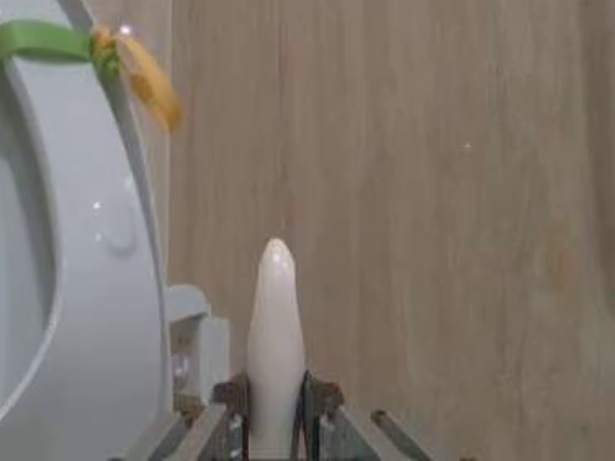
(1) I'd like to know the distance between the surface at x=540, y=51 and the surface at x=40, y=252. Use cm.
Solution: 50.0 cm
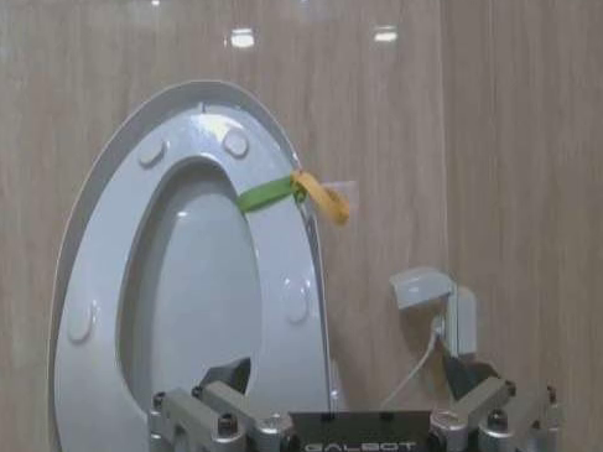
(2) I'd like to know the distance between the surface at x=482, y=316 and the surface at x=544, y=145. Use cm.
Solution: 29.7 cm
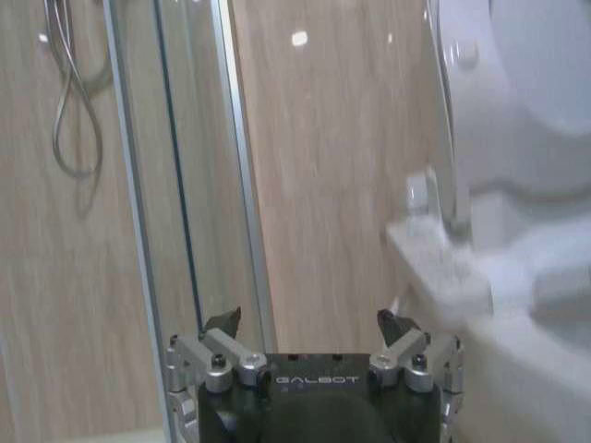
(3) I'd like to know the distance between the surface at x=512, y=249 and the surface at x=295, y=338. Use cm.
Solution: 52.6 cm
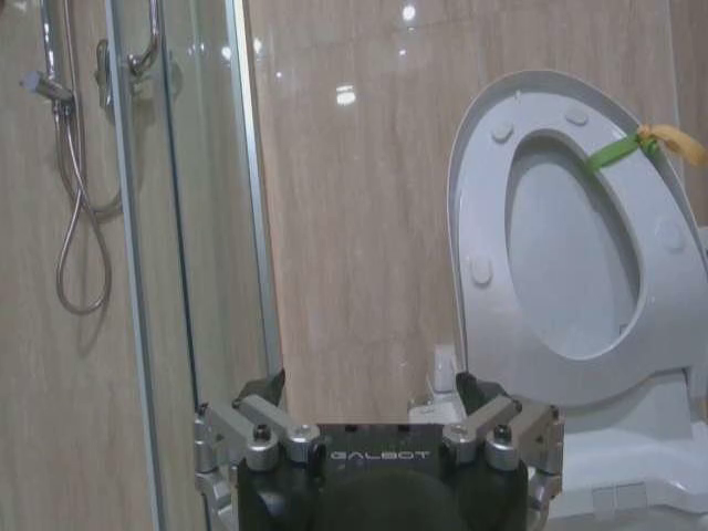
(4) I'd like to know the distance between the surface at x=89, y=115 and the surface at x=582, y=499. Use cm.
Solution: 128.2 cm
